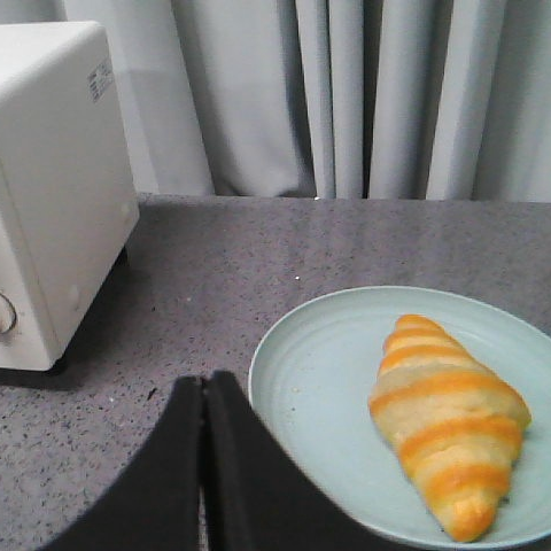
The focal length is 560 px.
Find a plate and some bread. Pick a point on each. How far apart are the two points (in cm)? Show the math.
Plate: pixel (316, 361), depth ≈ 39.2 cm
Bread: pixel (451, 419), depth ≈ 29.3 cm
Gap in the image plane ≈ 5.3 cm
Depth gap = 39.2 − 29.3 = 9.9 cm
Straight-line distance = √(gap in the image plane² + depth gap²) = √(5.3² + 9.9²) = 11.2 cm
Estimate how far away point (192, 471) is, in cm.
7.8
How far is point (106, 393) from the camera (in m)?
0.390
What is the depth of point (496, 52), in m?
0.504
